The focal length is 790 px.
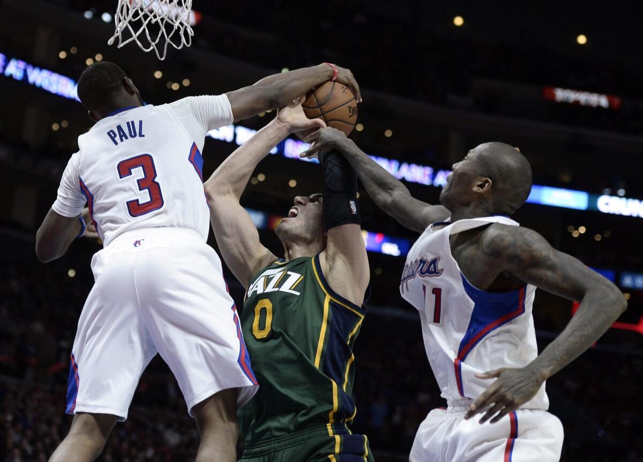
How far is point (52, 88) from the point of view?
20.1 metres

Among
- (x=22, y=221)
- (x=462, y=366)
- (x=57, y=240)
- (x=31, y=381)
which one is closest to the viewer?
(x=462, y=366)

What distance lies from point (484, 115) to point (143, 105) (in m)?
21.9

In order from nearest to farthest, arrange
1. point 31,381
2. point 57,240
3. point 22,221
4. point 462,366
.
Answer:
point 462,366
point 57,240
point 31,381
point 22,221

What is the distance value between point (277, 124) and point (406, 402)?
622 inches

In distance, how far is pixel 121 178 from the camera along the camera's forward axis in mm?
3680

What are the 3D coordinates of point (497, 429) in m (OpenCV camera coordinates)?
(0.72, 0.81, 3.23)

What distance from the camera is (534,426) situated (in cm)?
327

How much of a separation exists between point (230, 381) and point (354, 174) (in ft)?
5.62

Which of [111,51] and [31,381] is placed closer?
[31,381]

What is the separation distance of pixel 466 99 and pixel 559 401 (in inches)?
407

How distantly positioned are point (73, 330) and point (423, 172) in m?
11.2

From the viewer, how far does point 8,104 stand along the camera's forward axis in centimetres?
2327

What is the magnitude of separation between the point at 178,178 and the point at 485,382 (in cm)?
166

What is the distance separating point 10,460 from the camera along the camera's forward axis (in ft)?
41.2

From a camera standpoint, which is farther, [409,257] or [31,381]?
[31,381]

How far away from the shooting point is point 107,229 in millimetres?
3707

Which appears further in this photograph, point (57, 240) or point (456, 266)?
point (57, 240)

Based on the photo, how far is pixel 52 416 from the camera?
13914 mm

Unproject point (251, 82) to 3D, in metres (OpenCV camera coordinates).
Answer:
(-2.10, -4.46, 23.72)

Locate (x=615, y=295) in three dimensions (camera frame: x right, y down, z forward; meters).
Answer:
(1.13, 0.25, 3.02)

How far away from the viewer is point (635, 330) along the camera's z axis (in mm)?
24344

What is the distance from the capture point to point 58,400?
1491 cm
